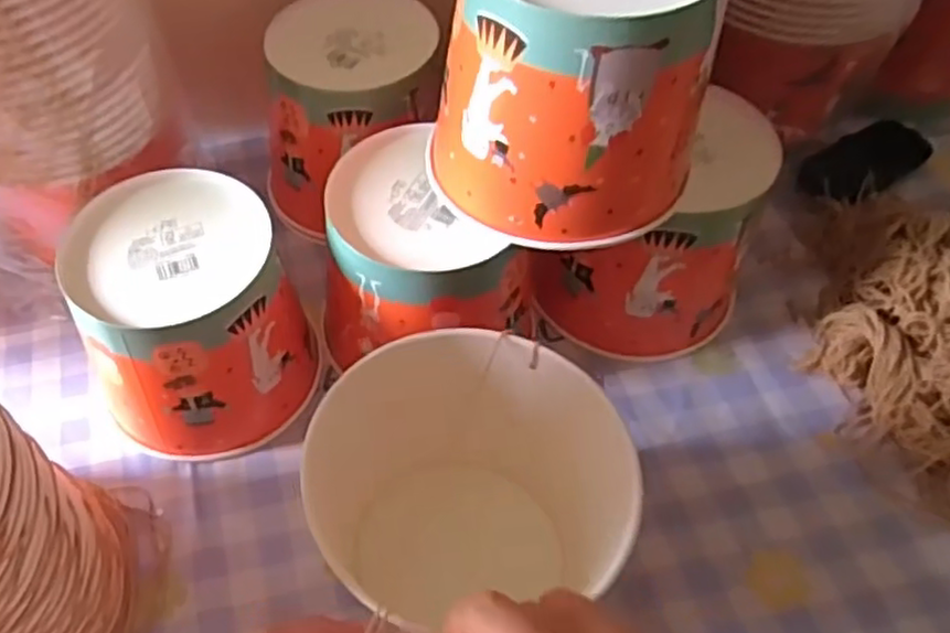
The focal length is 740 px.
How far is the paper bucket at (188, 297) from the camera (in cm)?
51.0
